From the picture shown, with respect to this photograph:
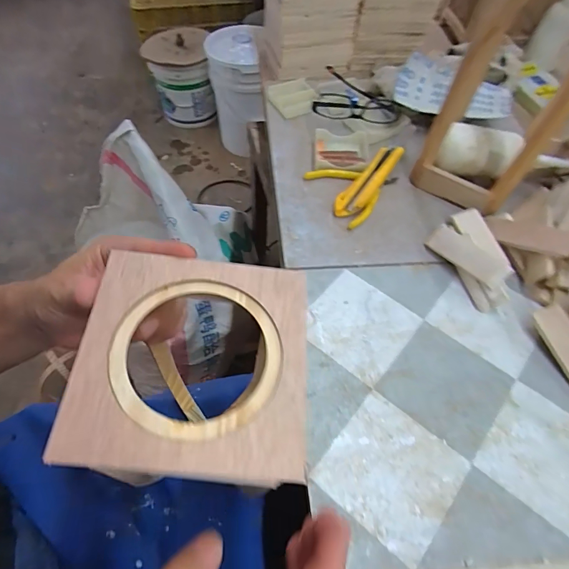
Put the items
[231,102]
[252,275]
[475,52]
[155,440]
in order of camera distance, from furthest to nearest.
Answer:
[231,102]
[475,52]
[252,275]
[155,440]

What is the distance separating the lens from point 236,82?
1.40m

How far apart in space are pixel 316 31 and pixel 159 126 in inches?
51.17

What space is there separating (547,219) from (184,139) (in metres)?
1.56

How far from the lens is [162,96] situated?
1.66 meters

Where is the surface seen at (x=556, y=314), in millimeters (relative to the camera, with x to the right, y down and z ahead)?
(282, 33, 411)

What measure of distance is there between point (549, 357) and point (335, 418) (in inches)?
9.58

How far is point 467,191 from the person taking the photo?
0.51 metres

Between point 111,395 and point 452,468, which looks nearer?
point 111,395

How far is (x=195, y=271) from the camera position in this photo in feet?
0.77

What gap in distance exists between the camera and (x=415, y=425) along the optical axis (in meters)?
0.36

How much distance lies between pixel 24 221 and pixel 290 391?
1.84 meters

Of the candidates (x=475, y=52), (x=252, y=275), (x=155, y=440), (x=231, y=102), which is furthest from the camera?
(x=231, y=102)

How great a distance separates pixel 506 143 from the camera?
505 mm

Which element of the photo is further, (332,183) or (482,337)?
(332,183)

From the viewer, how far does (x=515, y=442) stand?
359mm

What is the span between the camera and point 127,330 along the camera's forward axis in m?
0.21

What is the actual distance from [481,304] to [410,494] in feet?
0.73

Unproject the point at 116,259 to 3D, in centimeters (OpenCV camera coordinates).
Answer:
(-10.4, -1.5, 23.1)

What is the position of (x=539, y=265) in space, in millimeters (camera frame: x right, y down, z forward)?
(287, -20, 447)

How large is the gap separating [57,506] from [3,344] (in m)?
0.15

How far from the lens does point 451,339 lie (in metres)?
0.42

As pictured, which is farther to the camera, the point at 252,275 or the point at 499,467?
the point at 499,467
